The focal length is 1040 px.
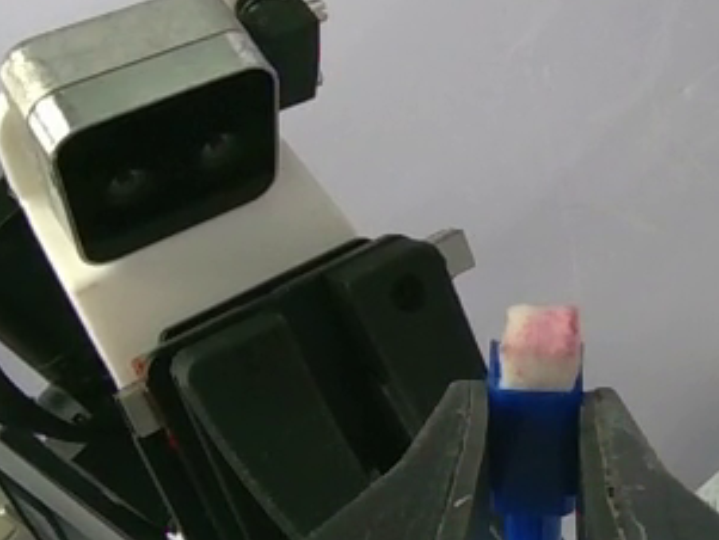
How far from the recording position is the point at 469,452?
4.49 inches

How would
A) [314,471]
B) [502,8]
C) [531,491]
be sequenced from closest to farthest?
[531,491] → [314,471] → [502,8]

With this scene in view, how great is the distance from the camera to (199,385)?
0.629 feet

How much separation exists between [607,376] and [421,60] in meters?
0.266

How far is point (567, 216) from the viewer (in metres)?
0.719

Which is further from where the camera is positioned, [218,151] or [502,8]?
[502,8]

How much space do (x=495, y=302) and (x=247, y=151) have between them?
1.801ft

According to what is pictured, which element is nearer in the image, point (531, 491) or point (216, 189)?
point (531, 491)

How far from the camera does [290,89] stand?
0.215 meters

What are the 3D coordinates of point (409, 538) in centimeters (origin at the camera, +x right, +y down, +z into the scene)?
(0.5, 2.3, 9.0)

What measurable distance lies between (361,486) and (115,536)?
2.033 ft

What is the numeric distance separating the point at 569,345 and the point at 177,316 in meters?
0.104

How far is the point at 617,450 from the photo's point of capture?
11.2 cm

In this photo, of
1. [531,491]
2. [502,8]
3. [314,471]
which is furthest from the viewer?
[502,8]

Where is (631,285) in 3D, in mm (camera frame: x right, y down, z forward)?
(198, 11, 730)

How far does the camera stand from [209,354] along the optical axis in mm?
194

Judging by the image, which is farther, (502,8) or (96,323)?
(502,8)

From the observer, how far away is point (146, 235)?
0.691 feet

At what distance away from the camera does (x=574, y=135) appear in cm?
70.3

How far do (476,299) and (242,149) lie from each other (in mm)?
549

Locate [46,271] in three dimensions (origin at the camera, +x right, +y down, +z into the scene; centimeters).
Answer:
(-7.3, 0.0, 26.5)

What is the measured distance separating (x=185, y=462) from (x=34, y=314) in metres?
0.078

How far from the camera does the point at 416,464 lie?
111mm
